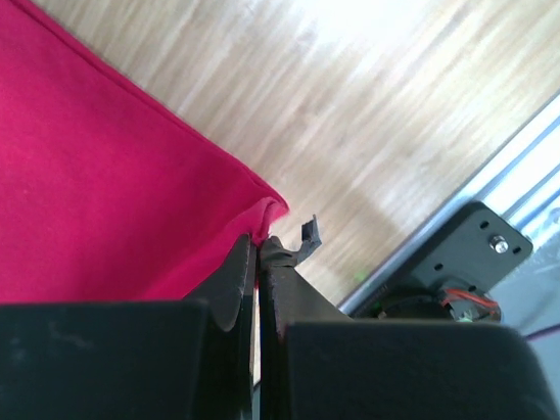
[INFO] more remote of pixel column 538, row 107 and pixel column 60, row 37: pixel column 538, row 107
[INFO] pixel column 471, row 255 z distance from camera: 27.8 cm
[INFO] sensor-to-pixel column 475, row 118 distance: 23.1 cm
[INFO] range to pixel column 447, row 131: 23.2 cm
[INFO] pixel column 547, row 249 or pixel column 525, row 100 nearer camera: pixel column 525, row 100
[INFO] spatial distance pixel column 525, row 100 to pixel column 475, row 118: 3.0 cm
